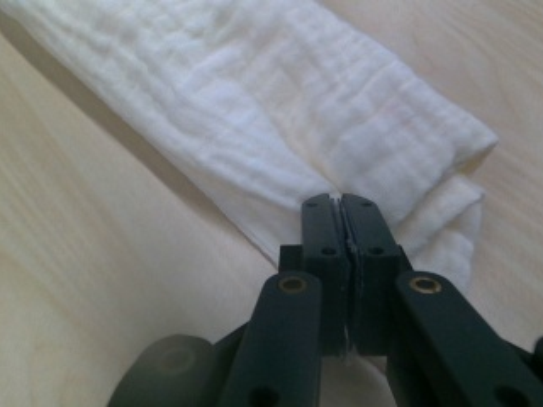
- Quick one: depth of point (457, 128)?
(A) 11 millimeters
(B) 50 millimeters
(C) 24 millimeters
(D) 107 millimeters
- D
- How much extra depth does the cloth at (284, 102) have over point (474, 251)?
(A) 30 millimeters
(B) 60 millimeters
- A
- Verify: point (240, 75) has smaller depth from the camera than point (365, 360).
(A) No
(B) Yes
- A
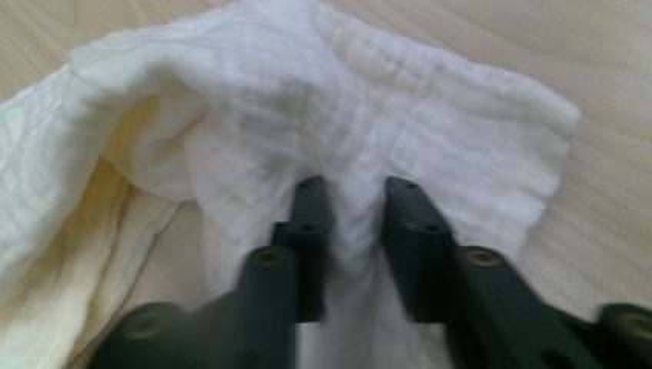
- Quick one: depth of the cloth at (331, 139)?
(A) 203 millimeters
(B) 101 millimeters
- B
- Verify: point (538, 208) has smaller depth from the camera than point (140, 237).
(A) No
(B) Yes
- B
